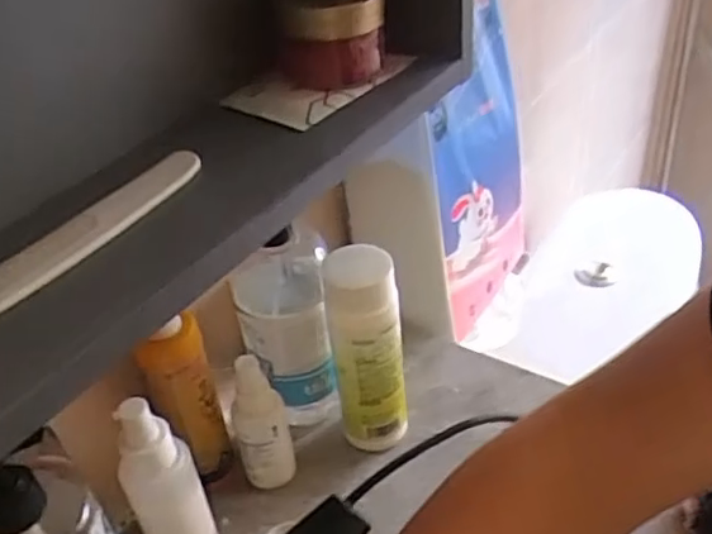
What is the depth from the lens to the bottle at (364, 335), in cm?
50.6
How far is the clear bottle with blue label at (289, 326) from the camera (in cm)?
53.0
